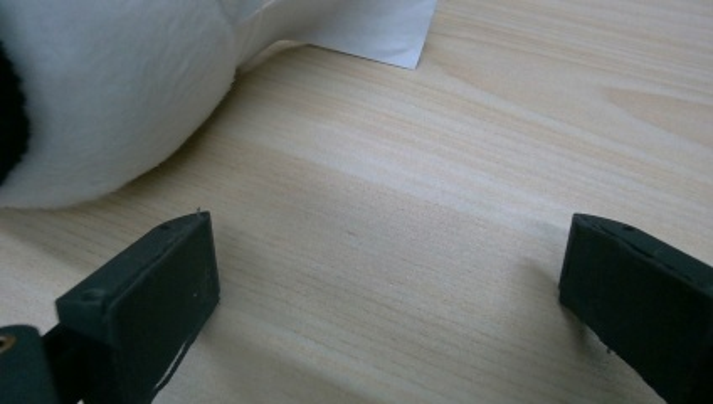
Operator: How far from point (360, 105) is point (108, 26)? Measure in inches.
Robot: 3.0
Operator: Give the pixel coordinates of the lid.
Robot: not in this picture
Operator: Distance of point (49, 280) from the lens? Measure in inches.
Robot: 3.9
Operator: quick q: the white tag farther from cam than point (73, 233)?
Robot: yes
